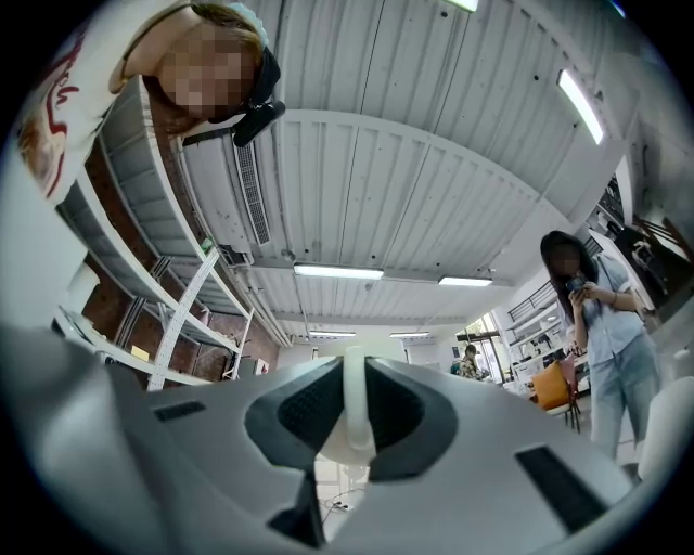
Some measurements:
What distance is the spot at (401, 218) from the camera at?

~199.5cm.

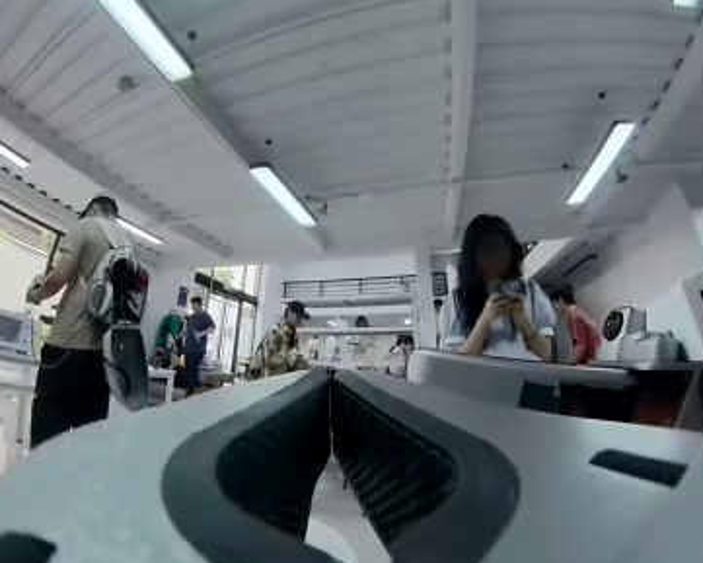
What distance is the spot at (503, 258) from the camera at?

~112.7cm.

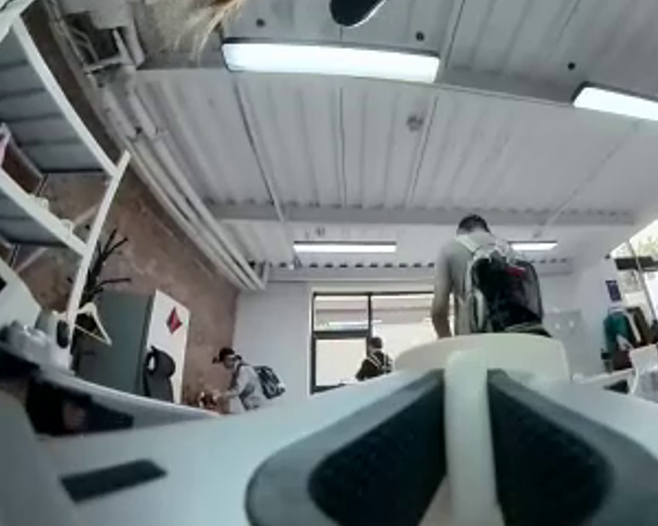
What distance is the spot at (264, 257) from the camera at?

~540.5cm.

